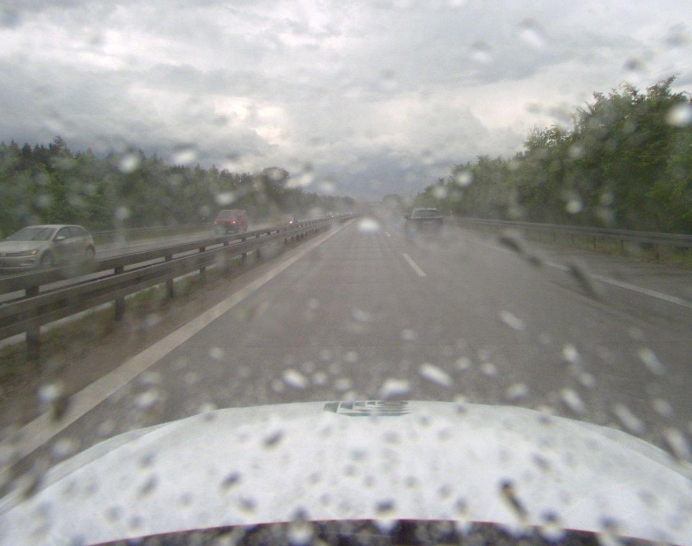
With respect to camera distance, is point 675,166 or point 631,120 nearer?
point 675,166

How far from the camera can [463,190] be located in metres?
51.6

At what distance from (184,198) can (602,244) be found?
41514mm

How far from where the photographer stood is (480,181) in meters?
51.6

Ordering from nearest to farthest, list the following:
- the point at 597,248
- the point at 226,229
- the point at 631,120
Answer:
1. the point at 597,248
2. the point at 631,120
3. the point at 226,229

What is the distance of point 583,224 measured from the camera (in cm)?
2770

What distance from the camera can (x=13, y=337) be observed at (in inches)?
212

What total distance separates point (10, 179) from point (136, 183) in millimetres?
14982

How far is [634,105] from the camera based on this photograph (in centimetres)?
2041

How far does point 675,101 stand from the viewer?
774 inches

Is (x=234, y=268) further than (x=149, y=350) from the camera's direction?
Yes

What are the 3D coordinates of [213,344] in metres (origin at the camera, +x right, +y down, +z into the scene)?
(-1.52, 0.78, 6.19)

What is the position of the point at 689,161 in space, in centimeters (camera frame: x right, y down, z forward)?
(1037, -335, 1510)

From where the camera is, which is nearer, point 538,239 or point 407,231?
point 538,239

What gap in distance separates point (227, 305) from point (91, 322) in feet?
6.40

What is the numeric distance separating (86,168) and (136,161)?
307 inches

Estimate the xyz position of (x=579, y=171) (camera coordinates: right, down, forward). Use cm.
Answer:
(1069, -466, 2313)

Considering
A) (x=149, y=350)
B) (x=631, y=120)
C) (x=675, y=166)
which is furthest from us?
(x=631, y=120)

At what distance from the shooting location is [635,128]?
20.3 m

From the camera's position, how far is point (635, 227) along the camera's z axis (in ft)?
73.0

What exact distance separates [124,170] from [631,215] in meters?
35.5

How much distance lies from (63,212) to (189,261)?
1107 inches

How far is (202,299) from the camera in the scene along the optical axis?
9171 millimetres
